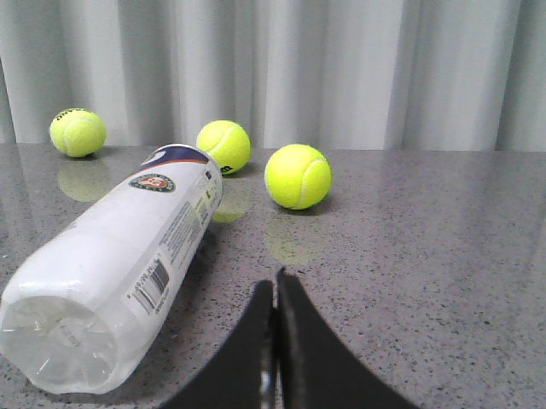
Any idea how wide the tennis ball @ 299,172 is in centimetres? Around 6.6cm across.
